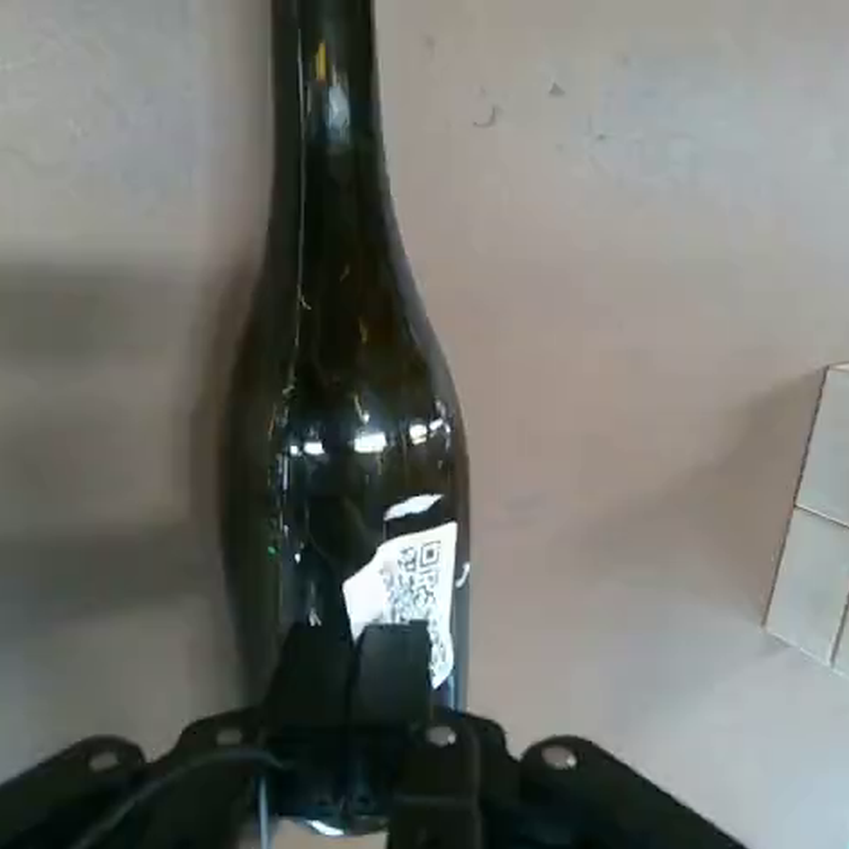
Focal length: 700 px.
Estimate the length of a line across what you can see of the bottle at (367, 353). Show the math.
Real size ≈ 6.4 cm
Edge pixels: (238, 353), (441, 353)
Apparent size = 441 − 238 = 203 px
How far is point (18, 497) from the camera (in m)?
0.226
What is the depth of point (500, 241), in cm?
29.1
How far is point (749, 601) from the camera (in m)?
0.486
